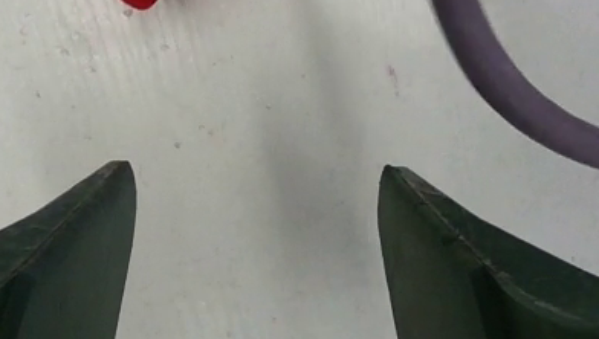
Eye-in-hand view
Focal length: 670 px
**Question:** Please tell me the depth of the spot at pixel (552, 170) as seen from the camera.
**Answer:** approximately 9.9 in

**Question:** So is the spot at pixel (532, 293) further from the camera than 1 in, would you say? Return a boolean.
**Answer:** true

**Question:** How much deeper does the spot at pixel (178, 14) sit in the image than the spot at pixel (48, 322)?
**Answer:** approximately 5.5 in

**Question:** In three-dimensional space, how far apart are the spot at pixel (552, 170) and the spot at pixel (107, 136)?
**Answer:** approximately 6.5 in

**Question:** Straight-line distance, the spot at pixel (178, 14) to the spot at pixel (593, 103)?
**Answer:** approximately 6.1 in

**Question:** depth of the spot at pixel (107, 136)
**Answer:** approximately 9.6 in

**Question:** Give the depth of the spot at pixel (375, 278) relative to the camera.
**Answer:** approximately 10.4 in

